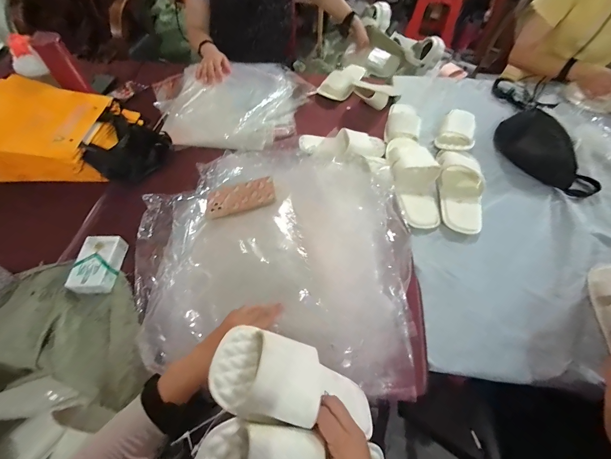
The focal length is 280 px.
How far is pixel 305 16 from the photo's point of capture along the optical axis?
7.265 ft

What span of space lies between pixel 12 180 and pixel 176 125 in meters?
0.393

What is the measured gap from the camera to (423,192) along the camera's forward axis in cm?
68.8

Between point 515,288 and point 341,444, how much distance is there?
1.545 ft

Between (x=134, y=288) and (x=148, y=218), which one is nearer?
(x=134, y=288)

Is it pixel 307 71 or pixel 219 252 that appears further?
pixel 307 71

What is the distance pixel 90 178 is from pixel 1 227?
0.234 metres

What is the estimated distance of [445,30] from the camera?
6.277ft

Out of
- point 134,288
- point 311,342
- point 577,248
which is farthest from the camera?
point 577,248

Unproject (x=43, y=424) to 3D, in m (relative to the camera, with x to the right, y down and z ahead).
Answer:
(-0.547, 0.407, 0.583)

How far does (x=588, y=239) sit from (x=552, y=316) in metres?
0.225

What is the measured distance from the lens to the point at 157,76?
0.976m

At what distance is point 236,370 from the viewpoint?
1.022 ft

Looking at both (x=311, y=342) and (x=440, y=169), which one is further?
(x=440, y=169)

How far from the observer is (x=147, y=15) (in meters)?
1.488

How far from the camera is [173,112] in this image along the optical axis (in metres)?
0.811

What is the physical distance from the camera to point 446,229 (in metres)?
0.623

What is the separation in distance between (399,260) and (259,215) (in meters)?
0.300

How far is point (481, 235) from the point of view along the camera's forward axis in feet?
2.012

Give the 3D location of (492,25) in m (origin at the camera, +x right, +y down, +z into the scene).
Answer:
(0.814, -0.886, 1.211)

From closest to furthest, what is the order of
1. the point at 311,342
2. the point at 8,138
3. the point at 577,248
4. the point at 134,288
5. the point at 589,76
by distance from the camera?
the point at 311,342
the point at 134,288
the point at 577,248
the point at 8,138
the point at 589,76

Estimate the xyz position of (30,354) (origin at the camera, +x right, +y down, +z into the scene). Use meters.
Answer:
(-0.470, 0.213, 0.477)

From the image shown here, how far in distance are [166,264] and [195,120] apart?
1.523 ft
